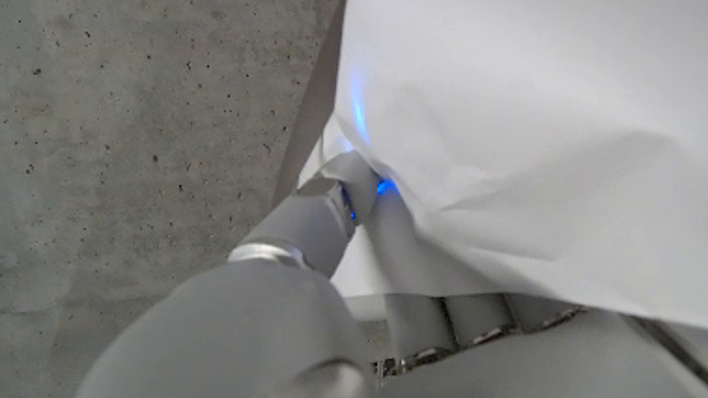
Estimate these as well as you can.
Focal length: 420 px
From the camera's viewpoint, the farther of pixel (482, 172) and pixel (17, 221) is pixel (17, 221).
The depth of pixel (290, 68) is 75 cm.
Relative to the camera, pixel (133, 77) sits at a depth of 76 cm.
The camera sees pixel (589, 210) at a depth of 7 cm.
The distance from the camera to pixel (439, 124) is 9 cm.
